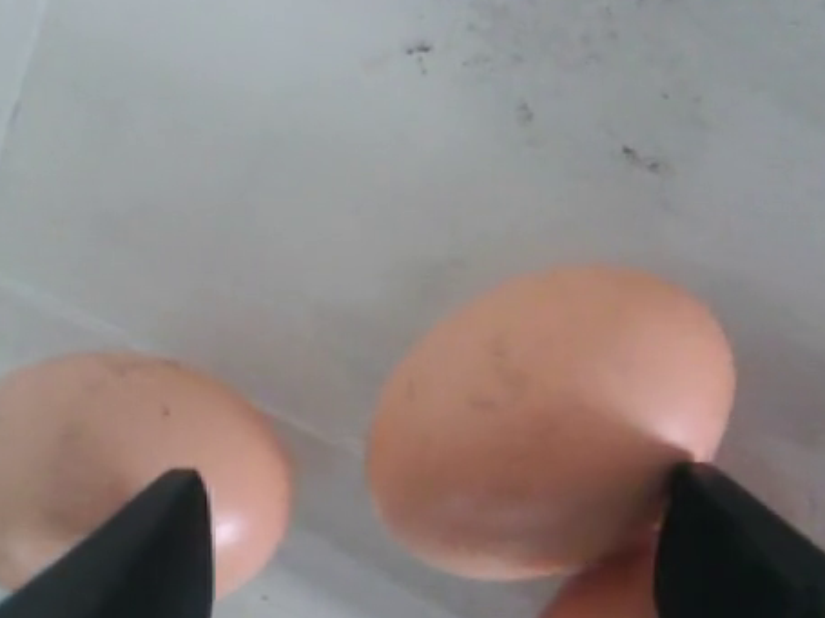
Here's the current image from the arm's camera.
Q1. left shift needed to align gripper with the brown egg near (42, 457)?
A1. yes

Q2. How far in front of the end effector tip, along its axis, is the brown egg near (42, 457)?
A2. 0.016 m

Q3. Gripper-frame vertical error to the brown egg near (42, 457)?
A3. up 0.002 m

